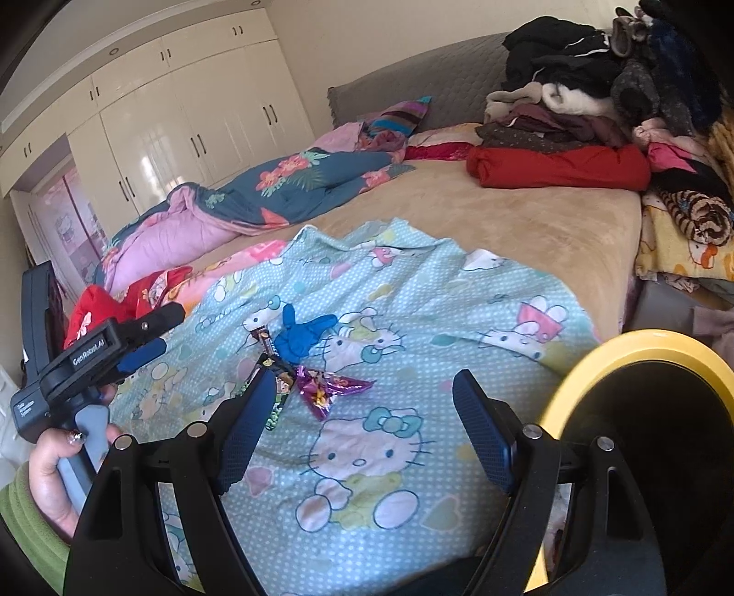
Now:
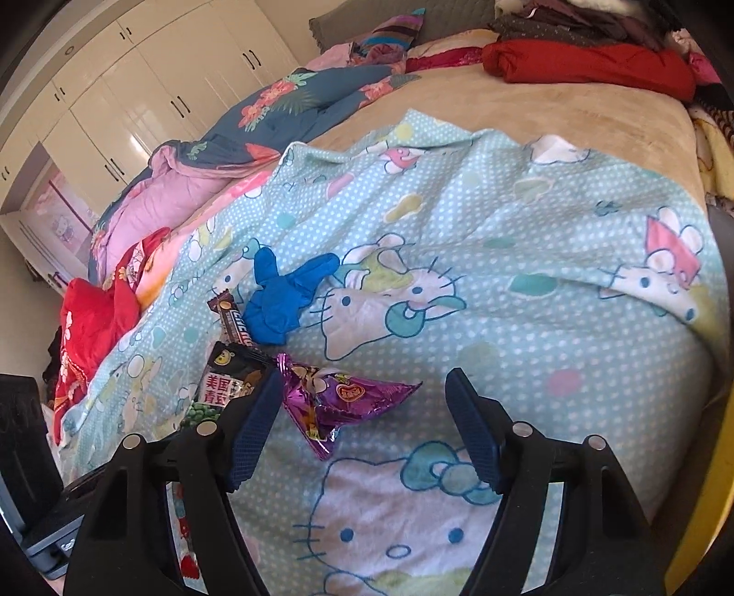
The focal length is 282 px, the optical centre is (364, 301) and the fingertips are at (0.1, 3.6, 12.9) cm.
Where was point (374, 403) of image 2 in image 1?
[352, 389]
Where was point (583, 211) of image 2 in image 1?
[481, 300]
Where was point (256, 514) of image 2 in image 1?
[273, 455]
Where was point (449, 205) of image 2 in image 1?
[406, 294]
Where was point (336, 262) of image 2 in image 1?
[335, 320]
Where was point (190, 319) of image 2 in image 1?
[220, 343]
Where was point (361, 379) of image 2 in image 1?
[346, 377]
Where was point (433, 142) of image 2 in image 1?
[407, 245]
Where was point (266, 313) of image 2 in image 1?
[291, 343]
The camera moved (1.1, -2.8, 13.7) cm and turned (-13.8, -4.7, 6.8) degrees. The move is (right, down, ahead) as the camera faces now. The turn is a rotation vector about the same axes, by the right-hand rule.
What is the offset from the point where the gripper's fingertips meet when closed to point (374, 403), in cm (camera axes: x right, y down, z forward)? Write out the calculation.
Same point in image 1: (352, 389)
Lens distortion: small
With the camera's turn undone = (352, 389) rotated by (13.8, 4.7, -6.8) degrees = (381, 318)
Disparity in y = 318 - 403 = -85 px
Pixels from centre = 318 - 301 = 17 px
Depth = (focal length * move down - pixels from centre * move ahead) / disparity = (282 * (-2.8) - 17 * 13.7) / (-85) = (-789.6 - 232.9) / (-85) = -1022.5 / (-85) = 12.0 cm
Right of the camera ≈ 0.4 cm
Down from the camera ≈ 4.6 cm
Offset = (right, down, depth) - fingertips = (0.4, 4.6, 12.0) - (0.1, 3.6, 12.9) = (0.3, 1.0, -0.9) cm
Would closing now pinch that exact spot? yes
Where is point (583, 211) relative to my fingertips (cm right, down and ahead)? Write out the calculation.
Same point in image 1: (481, 300)
Lens distortion: too large to triangulate
Estimated depth ≈ 12.7 cm
Right of the camera ≈ 13.4 cm
Down from the camera ≈ -5.5 cm
Offset = (right, down, depth) - fingertips = (13.4, -5.5, 12.7) - (0.1, 3.6, 12.9) = (13.3, -9.1, -0.2) cm
Would closing now pinch that exact spot? no
